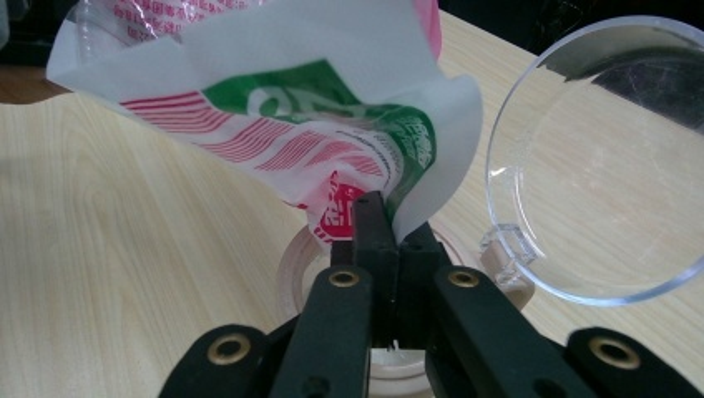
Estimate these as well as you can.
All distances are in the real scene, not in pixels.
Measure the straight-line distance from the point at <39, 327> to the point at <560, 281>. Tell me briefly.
Looks like 27.1 centimeters.
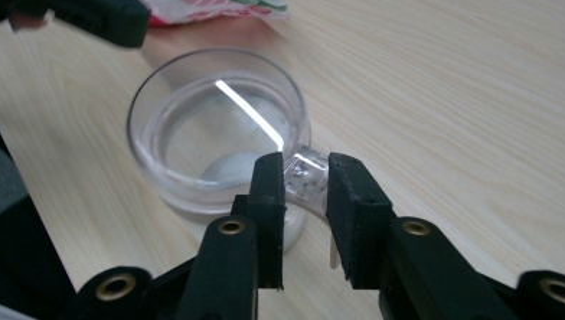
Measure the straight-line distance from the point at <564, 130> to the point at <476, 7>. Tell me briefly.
Looks like 16.6 centimeters.
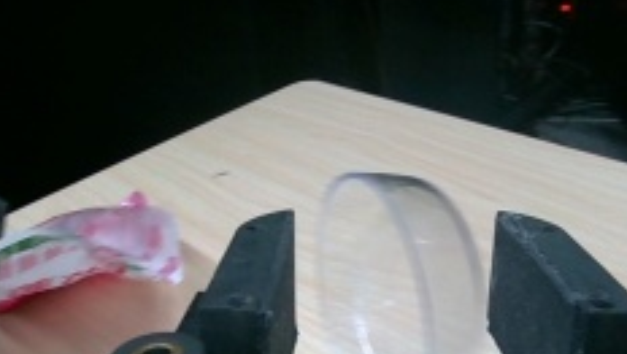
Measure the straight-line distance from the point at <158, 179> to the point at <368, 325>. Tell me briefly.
Looks like 40.0 centimeters.
